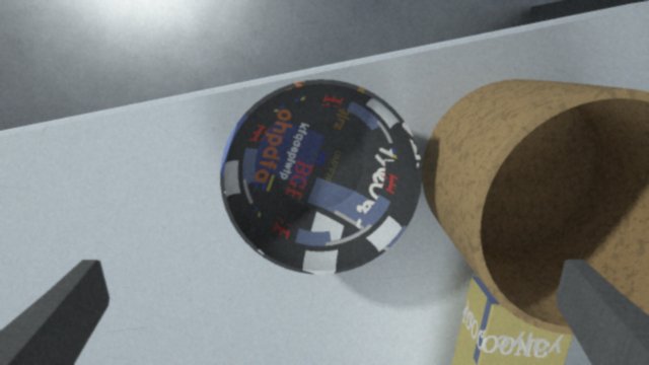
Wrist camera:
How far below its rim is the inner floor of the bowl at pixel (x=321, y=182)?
Around 31 millimeters
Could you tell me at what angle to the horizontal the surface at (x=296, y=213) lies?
Around 41 deg
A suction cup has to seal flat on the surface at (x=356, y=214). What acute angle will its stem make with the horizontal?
Around 46 deg
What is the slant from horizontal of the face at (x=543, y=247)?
Around 89 deg
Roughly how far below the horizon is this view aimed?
Around 75 deg
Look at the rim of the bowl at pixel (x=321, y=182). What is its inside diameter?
Around 87 millimeters
